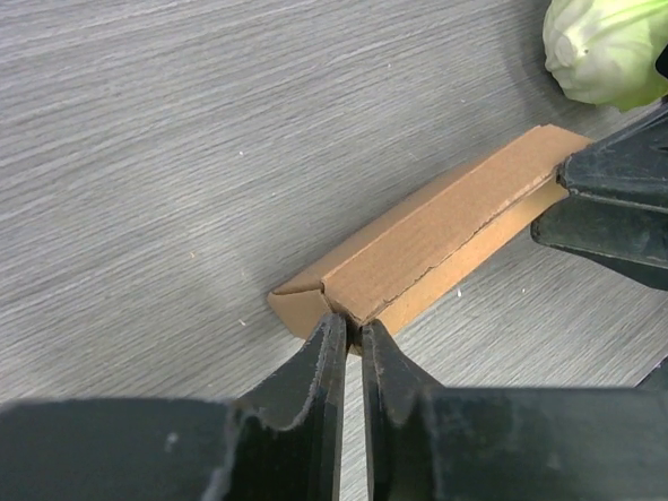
Prompt: I want a half-size crop that includes the green cabbage near column 604, row 44. Which half do I discard, right or left?
Response: left

Prompt: To tow the green cabbage near column 604, row 44 toward the nearer side edge of the picture, do you pull it right?
Response: yes

